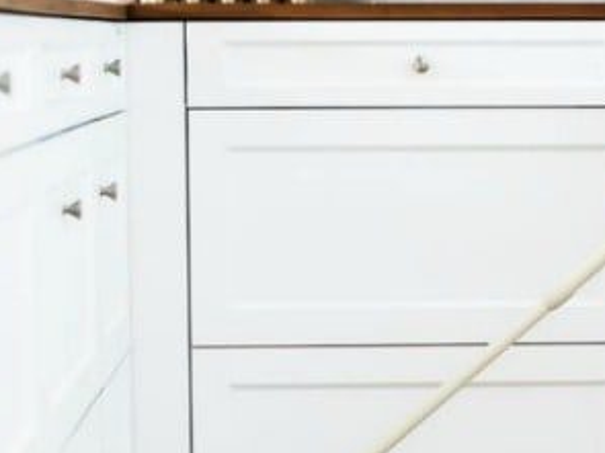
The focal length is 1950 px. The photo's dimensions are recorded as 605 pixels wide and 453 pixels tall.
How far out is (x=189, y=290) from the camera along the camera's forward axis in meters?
2.86

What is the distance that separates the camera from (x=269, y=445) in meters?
2.87

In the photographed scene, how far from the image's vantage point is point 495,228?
2.84 metres

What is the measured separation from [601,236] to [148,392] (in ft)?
2.29

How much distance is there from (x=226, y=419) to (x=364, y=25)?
0.61 meters

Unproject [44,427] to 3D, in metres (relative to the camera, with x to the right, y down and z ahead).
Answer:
(-0.27, 0.21, 2.06)

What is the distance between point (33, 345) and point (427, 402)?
0.75 m

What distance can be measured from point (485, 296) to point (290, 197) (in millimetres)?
317

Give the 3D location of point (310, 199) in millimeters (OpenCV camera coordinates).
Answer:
(12, -39, 2850)

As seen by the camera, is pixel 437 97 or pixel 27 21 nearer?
pixel 27 21

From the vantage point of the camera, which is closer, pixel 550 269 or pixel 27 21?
pixel 27 21

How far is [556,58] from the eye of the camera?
111 inches

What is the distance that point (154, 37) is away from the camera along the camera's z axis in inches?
112

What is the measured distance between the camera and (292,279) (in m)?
2.86

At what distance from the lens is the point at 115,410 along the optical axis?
2.70 m

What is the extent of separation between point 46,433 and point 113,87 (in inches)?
30.3

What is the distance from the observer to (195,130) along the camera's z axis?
2.85 meters

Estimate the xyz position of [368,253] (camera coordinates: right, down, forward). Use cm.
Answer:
(10, 4, 285)

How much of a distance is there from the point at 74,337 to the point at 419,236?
2.27 ft

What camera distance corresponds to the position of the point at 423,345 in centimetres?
284
